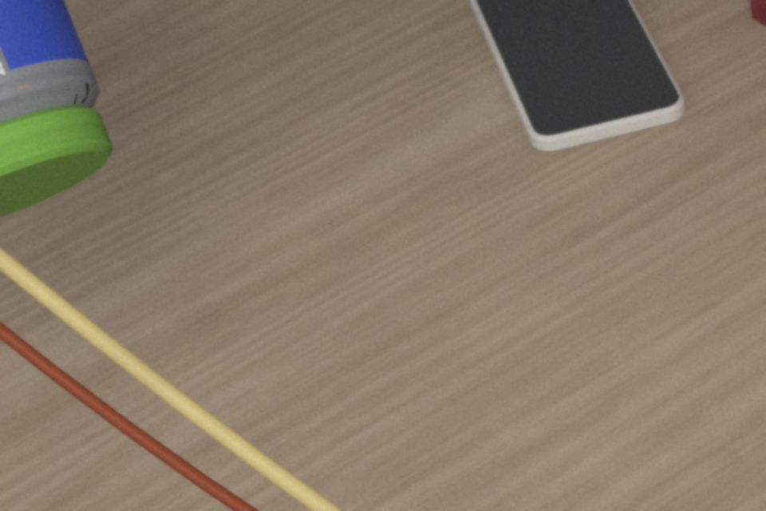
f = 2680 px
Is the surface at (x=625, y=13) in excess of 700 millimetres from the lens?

Yes.

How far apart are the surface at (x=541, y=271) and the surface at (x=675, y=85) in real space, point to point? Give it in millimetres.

Roughly 128 millimetres.

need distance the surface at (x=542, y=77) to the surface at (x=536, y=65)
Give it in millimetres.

Roughly 11 millimetres.

